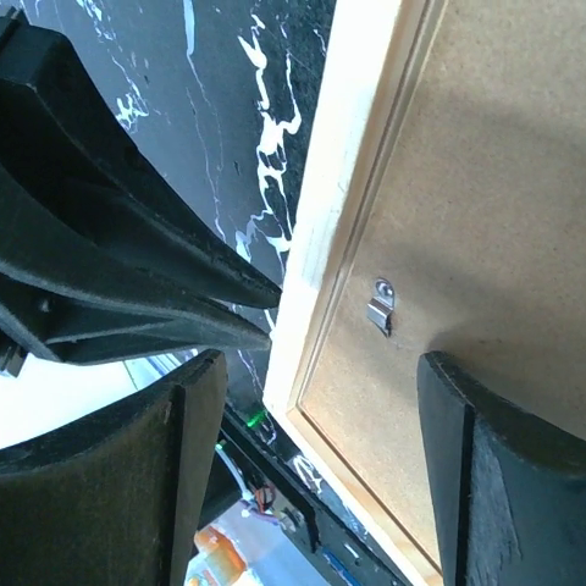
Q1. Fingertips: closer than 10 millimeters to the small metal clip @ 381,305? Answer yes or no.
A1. no

